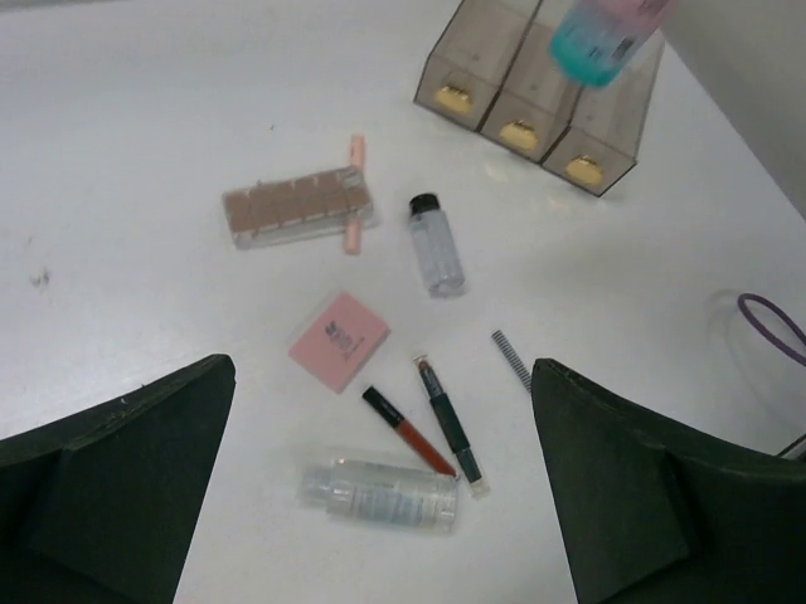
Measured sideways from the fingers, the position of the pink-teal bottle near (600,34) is 11 centimeters right.
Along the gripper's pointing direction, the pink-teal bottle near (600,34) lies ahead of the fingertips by 20 centimeters.
